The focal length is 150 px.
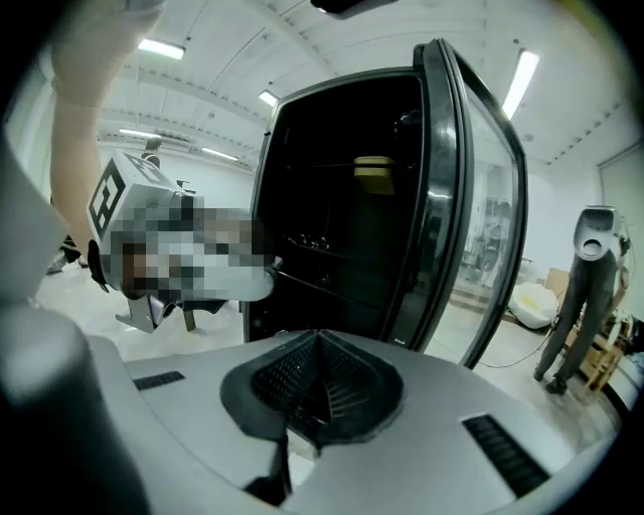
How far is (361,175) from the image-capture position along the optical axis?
35.7 centimetres

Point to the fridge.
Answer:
(331,200)

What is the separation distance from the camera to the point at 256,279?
0.11 metres

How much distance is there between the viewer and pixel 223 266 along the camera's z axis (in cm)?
9.8

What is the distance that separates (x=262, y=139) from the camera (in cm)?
355.3
